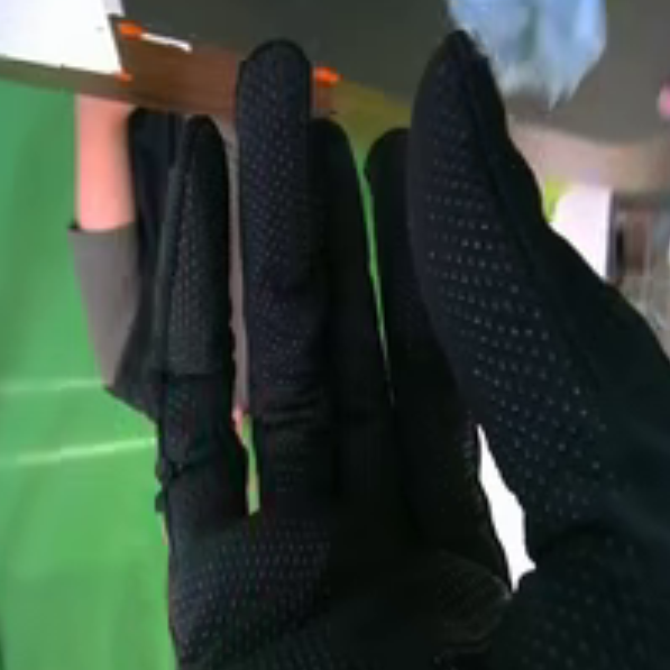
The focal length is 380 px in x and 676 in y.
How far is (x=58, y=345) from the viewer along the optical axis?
3.552 feet

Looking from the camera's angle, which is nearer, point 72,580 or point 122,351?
point 122,351

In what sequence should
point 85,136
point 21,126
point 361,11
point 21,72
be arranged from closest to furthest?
point 361,11
point 21,72
point 85,136
point 21,126

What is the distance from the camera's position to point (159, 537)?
1.231 meters

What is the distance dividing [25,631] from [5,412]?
381mm

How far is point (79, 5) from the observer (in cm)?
18.3

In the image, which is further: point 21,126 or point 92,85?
point 21,126

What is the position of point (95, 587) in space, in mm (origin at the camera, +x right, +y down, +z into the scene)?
(-746, 443, 1179)

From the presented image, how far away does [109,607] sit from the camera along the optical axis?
47.18 inches

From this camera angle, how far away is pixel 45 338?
1069 mm

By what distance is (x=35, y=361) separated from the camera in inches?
41.90

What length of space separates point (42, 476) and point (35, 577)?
0.580ft

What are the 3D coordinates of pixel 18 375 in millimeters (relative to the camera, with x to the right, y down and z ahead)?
(-885, 64, 1051)

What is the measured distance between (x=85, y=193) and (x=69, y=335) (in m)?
0.589

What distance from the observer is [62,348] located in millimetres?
1087

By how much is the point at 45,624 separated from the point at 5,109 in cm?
84.2

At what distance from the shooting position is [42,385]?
107.5cm

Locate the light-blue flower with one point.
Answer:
(533, 18)
